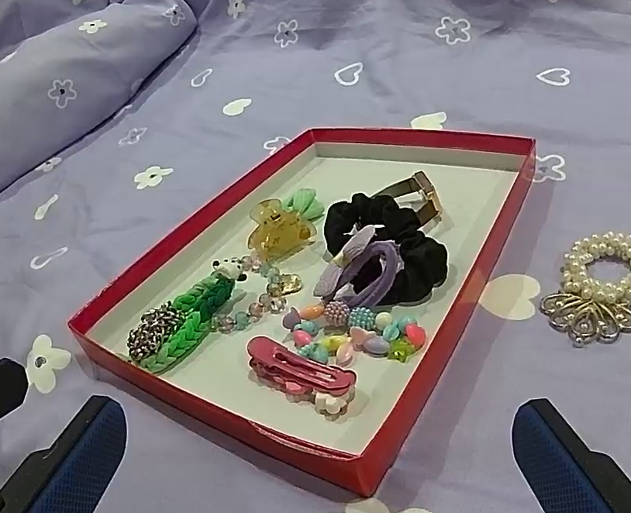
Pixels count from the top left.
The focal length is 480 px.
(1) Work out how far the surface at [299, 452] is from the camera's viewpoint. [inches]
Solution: About 6.4 in from the camera.
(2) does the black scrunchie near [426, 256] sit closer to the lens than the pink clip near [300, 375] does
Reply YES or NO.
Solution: NO.
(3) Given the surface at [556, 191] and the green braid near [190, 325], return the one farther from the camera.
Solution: It would be the surface at [556, 191].
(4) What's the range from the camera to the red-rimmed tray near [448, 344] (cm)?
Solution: It's roughly 20.8 cm from the lens.
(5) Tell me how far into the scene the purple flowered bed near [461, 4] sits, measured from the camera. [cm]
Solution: 50.0 cm.
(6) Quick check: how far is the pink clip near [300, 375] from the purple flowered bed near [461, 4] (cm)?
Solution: Estimated: 49.4 cm.
